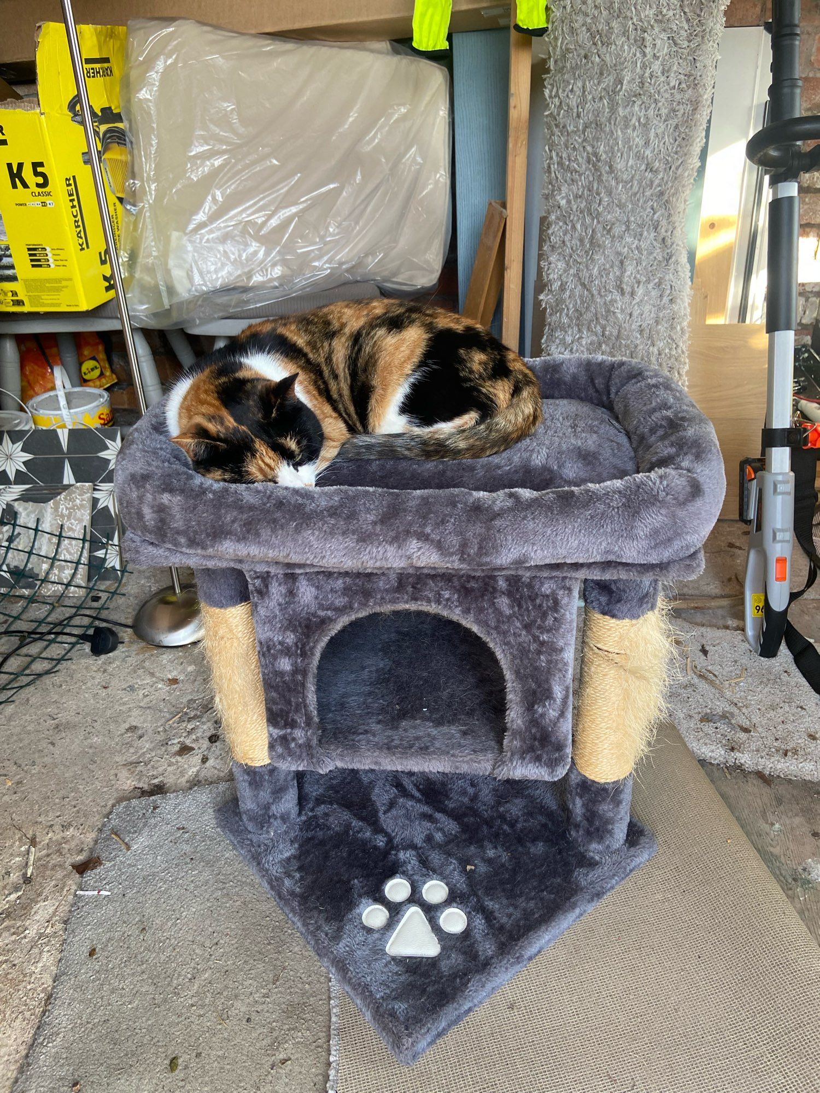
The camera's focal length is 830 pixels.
1. the plastic bag at (276, 170), width
Reply in plain English.
Something like 0.49 m.
2. the cat tree base platform at (420, 849), width
Reply in plain English.
Something like 0.36 m.
3. Can you tell how far the plastic bag at (276, 170) is from the camera? Reply in plain English.
1.29 m, roughly.
4. For this image, determine the depth of the wooden plank at (514, 180). Reply in plain English.
The camera is 1.13 m from the wooden plank at (514, 180).
5. Depth reading at the white bucket at (72, 409)? Reply in plain English.
Approximately 1.37 m.
